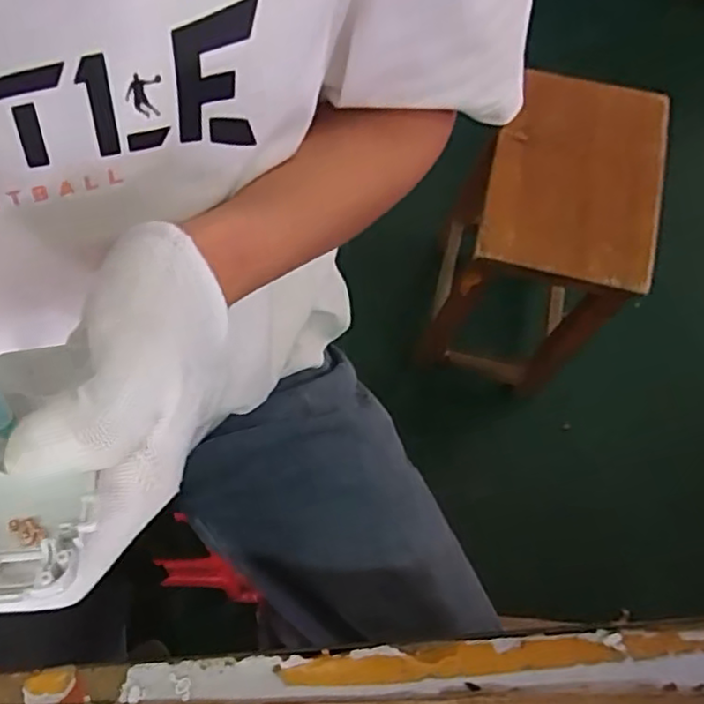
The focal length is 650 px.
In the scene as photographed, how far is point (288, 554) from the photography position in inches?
19.88

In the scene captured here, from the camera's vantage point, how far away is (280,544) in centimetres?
50.9

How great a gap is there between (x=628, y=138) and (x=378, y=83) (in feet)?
2.325

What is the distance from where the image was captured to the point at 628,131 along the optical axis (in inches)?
37.69

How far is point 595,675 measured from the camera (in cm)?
34.4

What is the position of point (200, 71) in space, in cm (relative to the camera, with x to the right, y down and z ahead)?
(-5.4, -9.3, 22.4)

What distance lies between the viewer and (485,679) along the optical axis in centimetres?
33.6

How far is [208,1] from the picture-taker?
0.213 metres

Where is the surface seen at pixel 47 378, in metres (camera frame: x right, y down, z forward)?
(-0.111, 0.010, 0.217)

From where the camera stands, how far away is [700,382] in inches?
67.56

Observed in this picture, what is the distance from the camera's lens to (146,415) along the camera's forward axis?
178mm

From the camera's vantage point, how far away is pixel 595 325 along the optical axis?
0.950 metres

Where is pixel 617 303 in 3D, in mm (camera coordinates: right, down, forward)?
(306, -50, 906)

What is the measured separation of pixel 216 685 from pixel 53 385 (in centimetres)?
18.9
